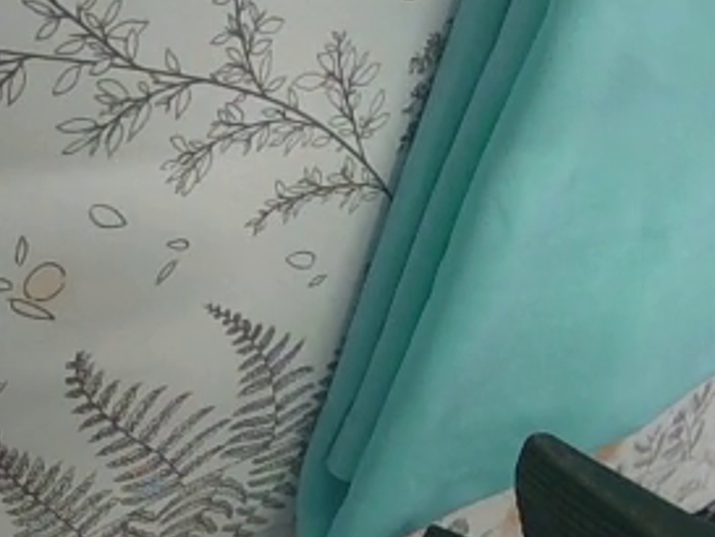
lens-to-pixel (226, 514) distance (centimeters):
24
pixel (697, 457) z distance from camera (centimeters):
55
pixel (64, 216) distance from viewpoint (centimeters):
15
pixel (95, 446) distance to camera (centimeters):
19
